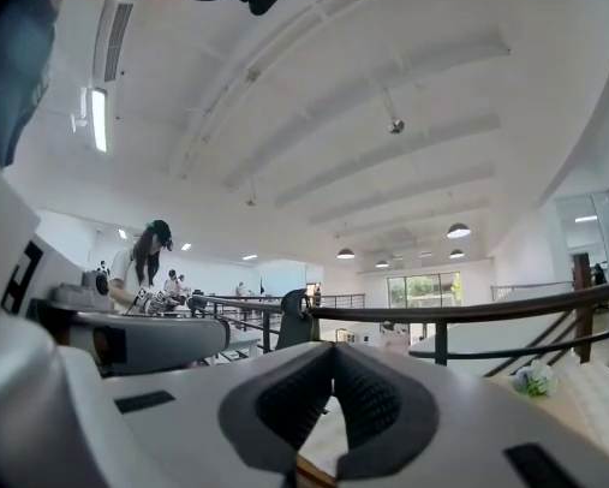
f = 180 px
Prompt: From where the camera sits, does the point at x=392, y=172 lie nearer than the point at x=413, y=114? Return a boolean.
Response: false

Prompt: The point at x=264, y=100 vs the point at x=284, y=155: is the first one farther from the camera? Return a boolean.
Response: false

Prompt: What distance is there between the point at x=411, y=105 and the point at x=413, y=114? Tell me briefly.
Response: Around 0.21 m, point to point.

